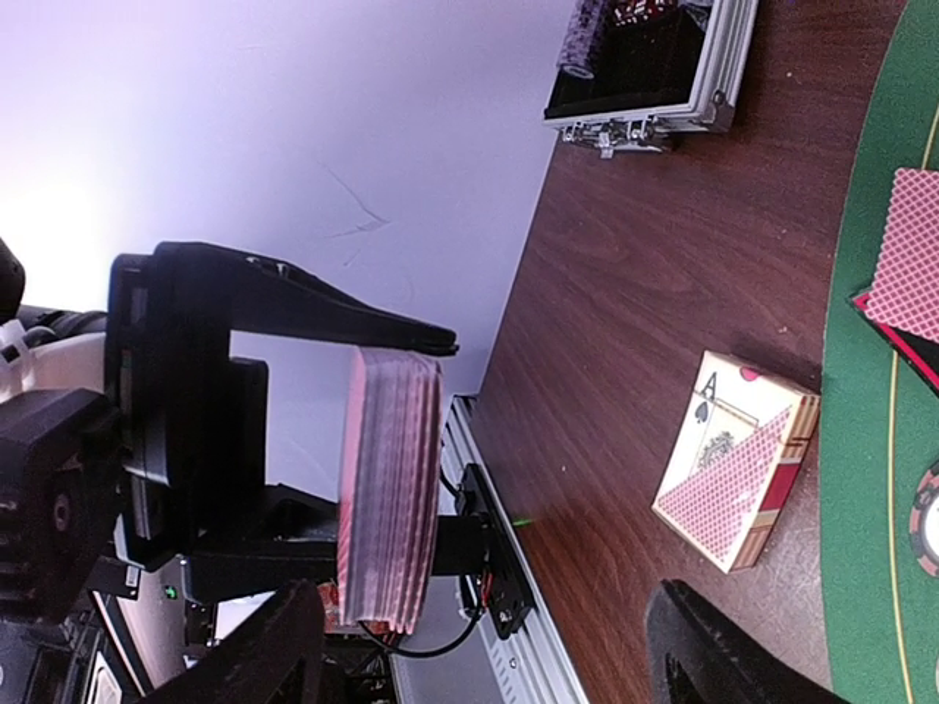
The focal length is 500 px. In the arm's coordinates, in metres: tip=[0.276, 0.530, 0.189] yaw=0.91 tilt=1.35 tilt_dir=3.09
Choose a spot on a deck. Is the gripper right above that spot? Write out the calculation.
Deck: pixel (391, 497)
Spot straight below the gripper: (485, 615)
Offset right in the image: about -0.002 m
Offset up in the image: about 0.024 m
Image right, in the arm's axes = (cos(yaw), sin(yaw)) = (cos(0.91), sin(0.91)) = (0.614, 0.790)
Image up, in the arm's axes = (-sin(yaw), cos(yaw)) = (-0.790, 0.614)
Move = offset right * image right + offset up * image up = -0.002 * (0.614, 0.790) + 0.024 * (-0.790, 0.614) = (-0.020, 0.013) m
Goal = tip + move = (0.276, 0.530) + (-0.020, 0.013) = (0.256, 0.543) m
Distance to move = sqrt((-0.020)^2 + 0.013^2) = 0.024 m
Lined up (within 0.02 m)? 0.024 >= 0.02, so no
